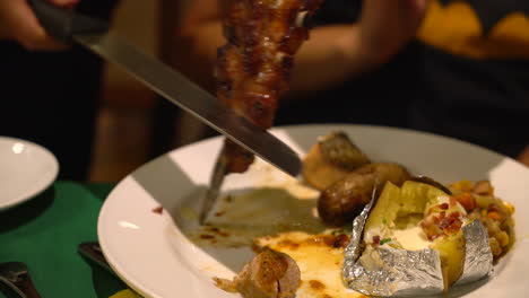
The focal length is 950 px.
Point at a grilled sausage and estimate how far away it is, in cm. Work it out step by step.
Pixel: (357, 191)
Edges: (320, 215), (400, 165)
Size in the image = sqrt((400 - 320)^2 + (215 - 165)^2) = 94 px
Real size: about 6.3 cm
Distance = focal length * real size / size in the image = 950 * 6.3 / 94 = 63.7 cm
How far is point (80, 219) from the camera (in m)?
0.660
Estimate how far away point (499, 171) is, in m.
0.678
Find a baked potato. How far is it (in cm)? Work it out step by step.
Pixel: (419, 225)
Edges: (378, 201), (465, 250)
Size in the image = sqrt((465 - 378)^2 + (250 - 201)^2) = 100 px
Real size: about 6.2 cm
Distance = focal length * real size / size in the image = 950 * 6.2 / 100 = 58.9 cm
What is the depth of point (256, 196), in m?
0.688
